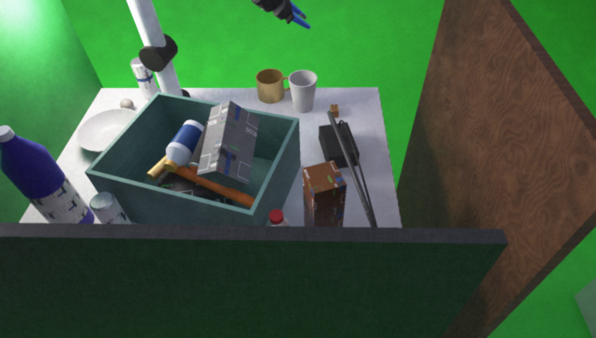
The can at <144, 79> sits 123 centimeters from the camera.
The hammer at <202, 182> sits 92 centimeters from the camera.
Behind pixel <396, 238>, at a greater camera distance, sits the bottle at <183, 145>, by 48 centimeters.
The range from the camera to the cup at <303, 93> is 115 centimeters.
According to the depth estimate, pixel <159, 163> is 95 centimeters from the camera.
